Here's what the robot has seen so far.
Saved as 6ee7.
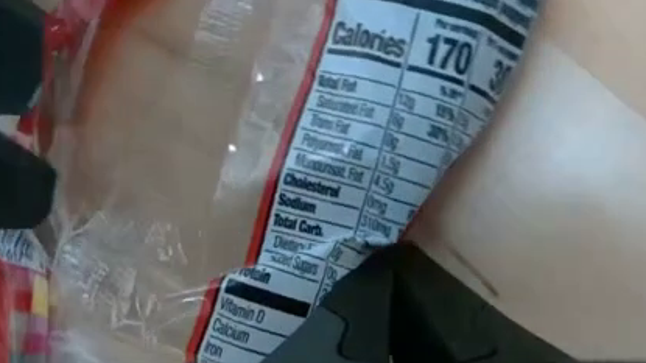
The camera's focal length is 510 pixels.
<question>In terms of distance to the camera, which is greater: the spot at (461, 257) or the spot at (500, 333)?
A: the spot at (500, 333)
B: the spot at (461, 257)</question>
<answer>B</answer>
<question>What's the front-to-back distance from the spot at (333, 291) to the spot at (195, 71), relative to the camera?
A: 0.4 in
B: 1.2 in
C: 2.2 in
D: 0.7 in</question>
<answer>B</answer>
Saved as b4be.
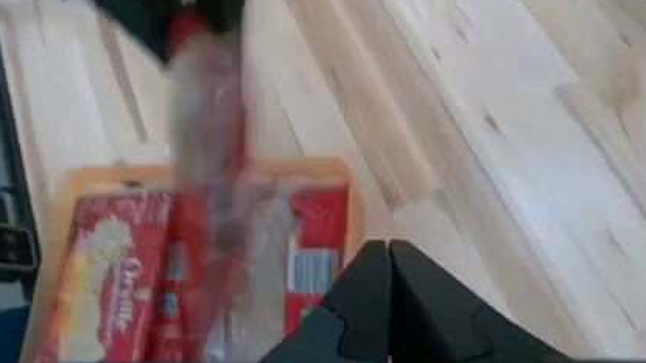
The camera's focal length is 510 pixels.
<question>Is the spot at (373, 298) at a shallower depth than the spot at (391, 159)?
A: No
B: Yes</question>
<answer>B</answer>
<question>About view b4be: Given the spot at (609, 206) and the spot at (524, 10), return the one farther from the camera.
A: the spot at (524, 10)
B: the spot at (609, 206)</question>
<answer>A</answer>
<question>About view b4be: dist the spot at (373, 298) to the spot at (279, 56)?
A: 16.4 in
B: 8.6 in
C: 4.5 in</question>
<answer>A</answer>
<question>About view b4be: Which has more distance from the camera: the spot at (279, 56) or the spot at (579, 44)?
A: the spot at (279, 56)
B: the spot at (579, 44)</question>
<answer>A</answer>
